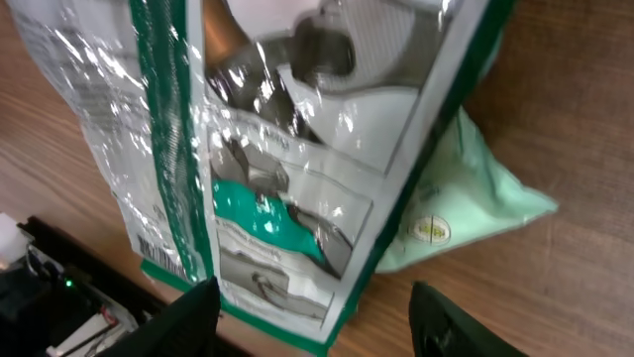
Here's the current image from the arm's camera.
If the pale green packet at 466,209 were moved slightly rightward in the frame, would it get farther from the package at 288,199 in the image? Yes.
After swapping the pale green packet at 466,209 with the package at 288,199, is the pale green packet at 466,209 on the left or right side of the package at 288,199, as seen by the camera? Left.
